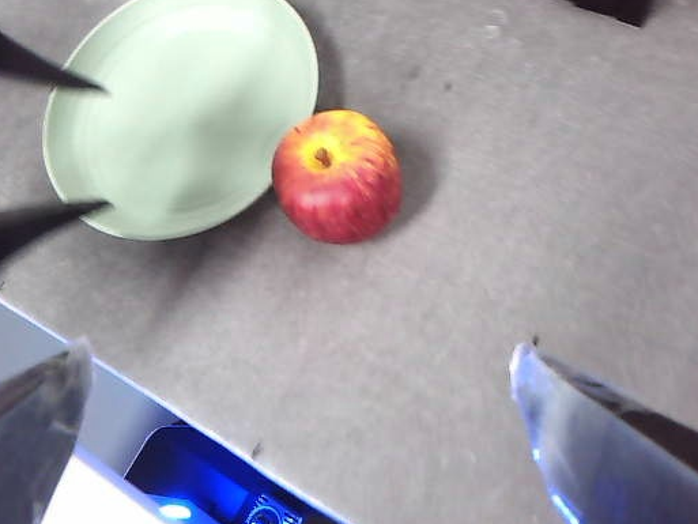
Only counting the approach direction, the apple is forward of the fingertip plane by 8in.
